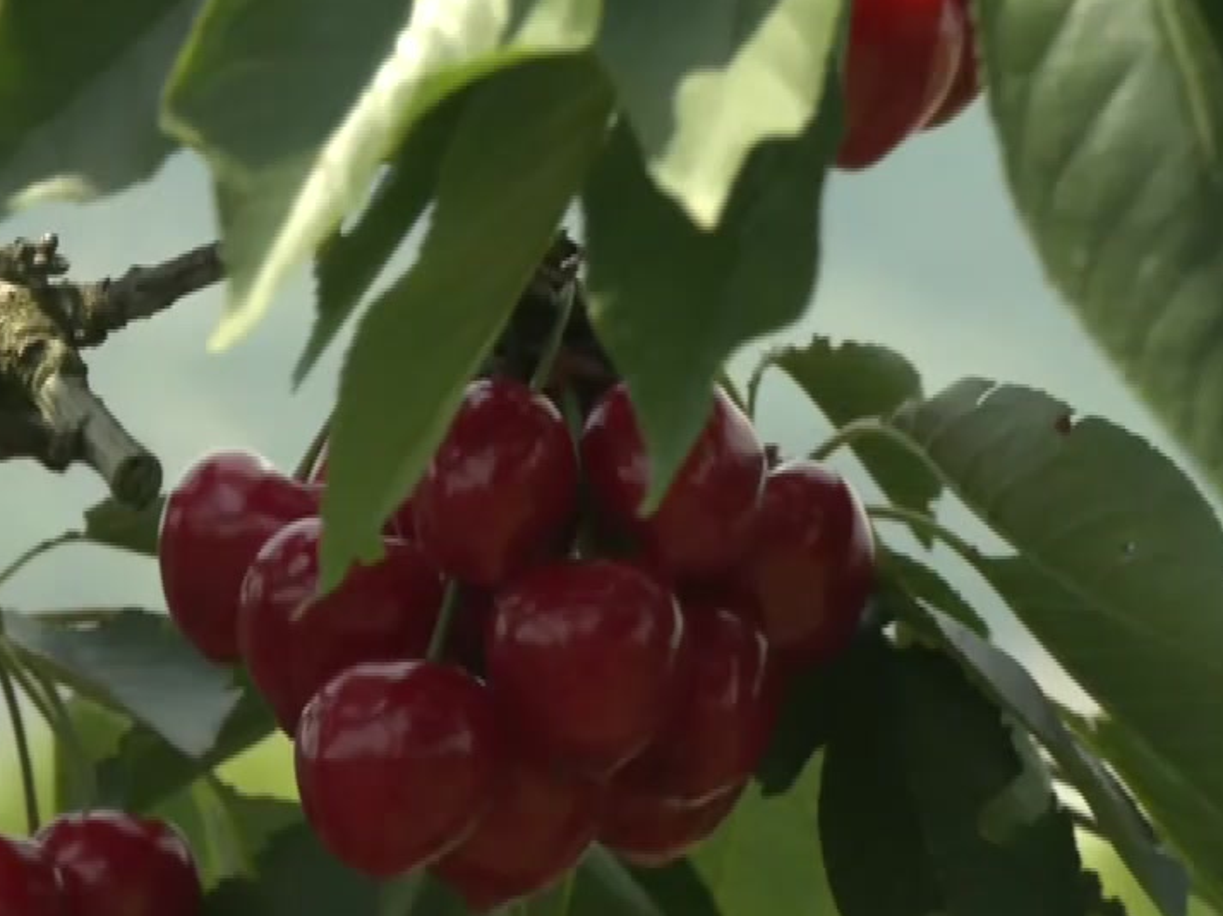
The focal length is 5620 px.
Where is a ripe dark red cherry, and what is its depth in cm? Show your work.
Location: (331, 620)
Opposite edges: (242, 649), (446, 577)
Size in pixels = √((446 - 242)² + (649 - 577)²) = 216 px
Real size ≈ 2.6 cm
Depth = focal length × real size / size in pixels = 5620 × 2.6 / 216 = 67.6 cm
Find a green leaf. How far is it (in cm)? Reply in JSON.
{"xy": [1208, 712], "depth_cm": 63.9}
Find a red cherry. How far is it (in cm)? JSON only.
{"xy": [897, 47], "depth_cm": 60.7}
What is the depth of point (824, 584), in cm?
66.5
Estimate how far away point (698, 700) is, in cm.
65.8
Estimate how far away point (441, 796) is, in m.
0.656
